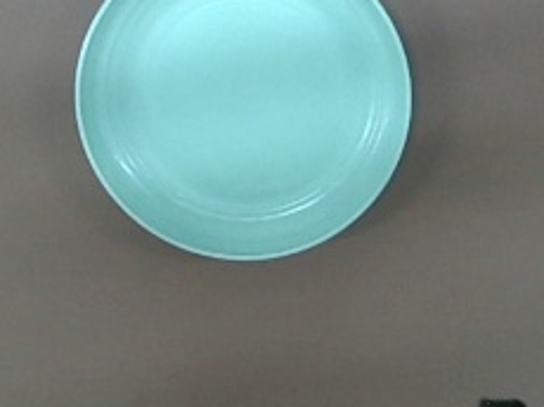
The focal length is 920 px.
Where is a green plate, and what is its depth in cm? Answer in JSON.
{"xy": [242, 74], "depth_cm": 55.9}
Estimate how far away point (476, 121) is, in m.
0.56
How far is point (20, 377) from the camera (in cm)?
60.9
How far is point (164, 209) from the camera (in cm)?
56.5
